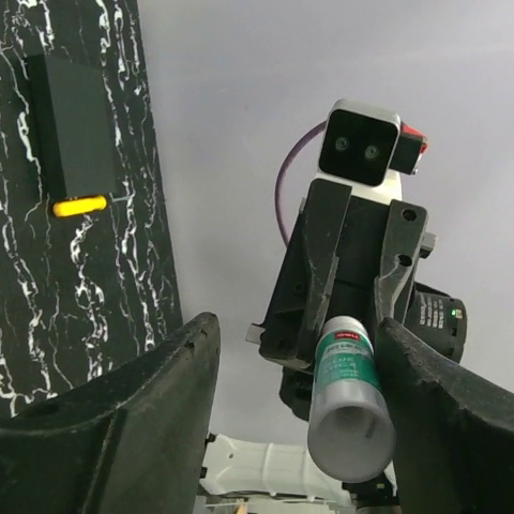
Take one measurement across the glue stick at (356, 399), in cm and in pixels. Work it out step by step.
Real size ≈ 1.7 cm
Endpoints: (312, 399), (382, 399)
Size in the image = 382 − 312 = 70 px
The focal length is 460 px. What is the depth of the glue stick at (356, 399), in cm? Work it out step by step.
Depth = focal length × real size / size in the image = 460 × 1.7 / 70 = 11.2 cm
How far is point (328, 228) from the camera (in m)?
0.232
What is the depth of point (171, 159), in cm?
83.2
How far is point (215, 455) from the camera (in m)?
0.870
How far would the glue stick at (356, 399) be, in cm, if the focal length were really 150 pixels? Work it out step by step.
Depth = focal length × real size / size in the image = 150 × 1.7 / 70 = 3.6 cm
